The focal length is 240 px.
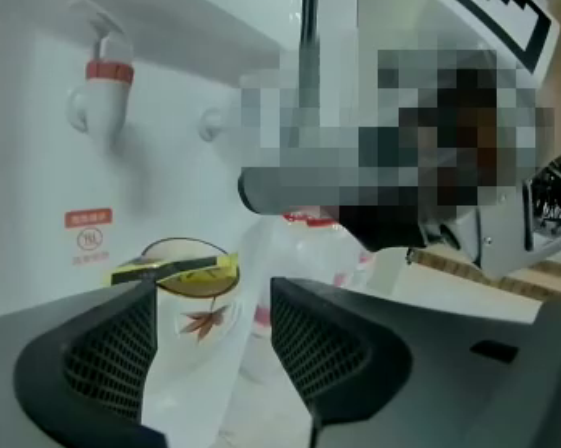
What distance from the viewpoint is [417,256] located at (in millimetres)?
1810

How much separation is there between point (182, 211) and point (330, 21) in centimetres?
158.9

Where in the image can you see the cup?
[188, 341]

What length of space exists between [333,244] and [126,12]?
2.531 feet

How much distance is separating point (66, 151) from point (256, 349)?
78.4cm

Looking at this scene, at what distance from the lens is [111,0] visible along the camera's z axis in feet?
0.301

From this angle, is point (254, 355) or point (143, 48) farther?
point (254, 355)

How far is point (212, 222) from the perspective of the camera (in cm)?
26.0

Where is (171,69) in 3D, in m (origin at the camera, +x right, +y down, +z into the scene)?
(-0.086, -0.126, 0.158)

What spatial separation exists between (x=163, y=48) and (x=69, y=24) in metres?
0.076

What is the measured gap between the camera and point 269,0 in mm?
175

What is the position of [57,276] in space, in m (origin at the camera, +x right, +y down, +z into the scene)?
(-0.167, 0.052, 0.141)

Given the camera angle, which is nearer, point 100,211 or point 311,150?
point 311,150

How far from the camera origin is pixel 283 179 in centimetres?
12.3

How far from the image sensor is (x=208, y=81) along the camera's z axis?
192 millimetres

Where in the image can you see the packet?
(179, 275)

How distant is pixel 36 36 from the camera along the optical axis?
0.223 feet

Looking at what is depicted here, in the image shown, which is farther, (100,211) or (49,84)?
(100,211)

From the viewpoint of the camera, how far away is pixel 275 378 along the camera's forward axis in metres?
0.779

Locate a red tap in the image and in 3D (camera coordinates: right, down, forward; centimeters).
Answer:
(108, 87), at (-8.2, -6.5, 8.5)
